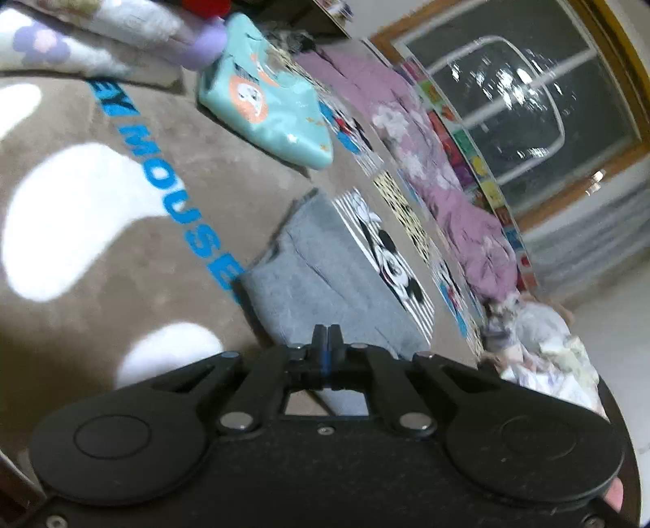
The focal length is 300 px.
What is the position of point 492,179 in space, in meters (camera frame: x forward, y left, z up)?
(1.552, -0.978, 0.482)

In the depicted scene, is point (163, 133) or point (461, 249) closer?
point (163, 133)

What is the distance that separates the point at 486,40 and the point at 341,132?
1411 millimetres

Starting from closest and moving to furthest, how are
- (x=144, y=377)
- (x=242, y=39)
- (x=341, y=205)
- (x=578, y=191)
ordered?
1. (x=144, y=377)
2. (x=242, y=39)
3. (x=341, y=205)
4. (x=578, y=191)

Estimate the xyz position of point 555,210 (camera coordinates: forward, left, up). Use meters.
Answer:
(1.502, -1.447, 0.320)

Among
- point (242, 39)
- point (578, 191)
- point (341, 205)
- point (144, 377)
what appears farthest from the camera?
point (578, 191)

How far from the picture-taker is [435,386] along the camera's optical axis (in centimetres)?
7.5

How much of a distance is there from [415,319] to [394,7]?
1835mm

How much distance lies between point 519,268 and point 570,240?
415 millimetres

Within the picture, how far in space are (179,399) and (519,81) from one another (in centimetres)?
201.5

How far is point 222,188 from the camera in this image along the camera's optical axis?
24.7 centimetres

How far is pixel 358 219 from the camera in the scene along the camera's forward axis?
50.6 cm

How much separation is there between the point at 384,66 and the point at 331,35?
0.43 m

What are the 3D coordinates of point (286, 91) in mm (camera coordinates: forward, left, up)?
(383, 58, 244)

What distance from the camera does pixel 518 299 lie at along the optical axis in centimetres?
150.6

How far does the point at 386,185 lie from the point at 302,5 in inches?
60.09

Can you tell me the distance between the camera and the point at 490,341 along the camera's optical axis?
96.4cm

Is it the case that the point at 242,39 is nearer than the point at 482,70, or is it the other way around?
the point at 242,39

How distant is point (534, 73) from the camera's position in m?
1.22

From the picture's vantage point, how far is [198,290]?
18.2cm

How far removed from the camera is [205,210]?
0.22m

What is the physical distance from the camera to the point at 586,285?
150.7cm
